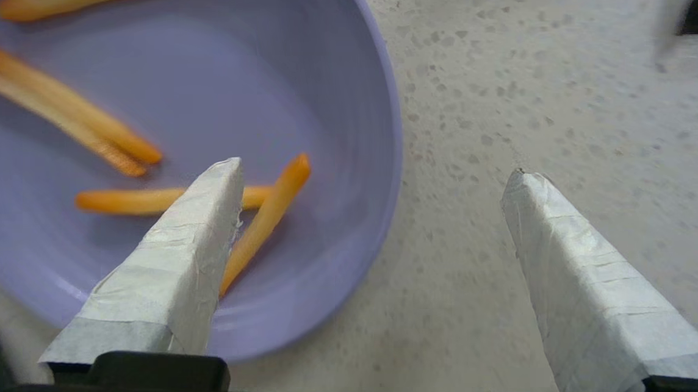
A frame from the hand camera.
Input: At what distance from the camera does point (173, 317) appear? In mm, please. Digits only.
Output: 74
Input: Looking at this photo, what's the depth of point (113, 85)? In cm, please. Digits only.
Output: 16.2
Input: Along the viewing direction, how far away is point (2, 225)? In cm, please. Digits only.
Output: 17.4
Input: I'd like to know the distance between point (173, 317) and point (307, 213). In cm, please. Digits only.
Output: 10.1
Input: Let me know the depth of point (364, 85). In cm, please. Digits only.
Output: 14.4
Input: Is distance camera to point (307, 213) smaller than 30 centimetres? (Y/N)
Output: Y
